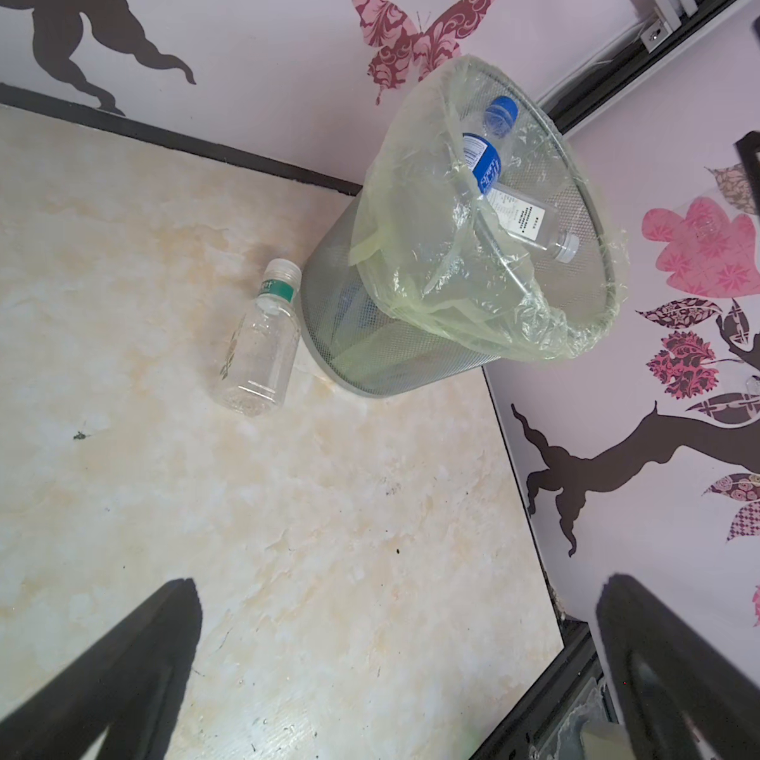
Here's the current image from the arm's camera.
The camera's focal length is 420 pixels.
Q: The bottle @ (256, 370) — how far ahead of the fingertips along the approach axis, in cm?
A: Approximately 29.9 centimeters
Q: Relative to the gripper, how far over to the left or right is the bottle @ (256, 370), in cm?
A: Left: 12.9 centimeters
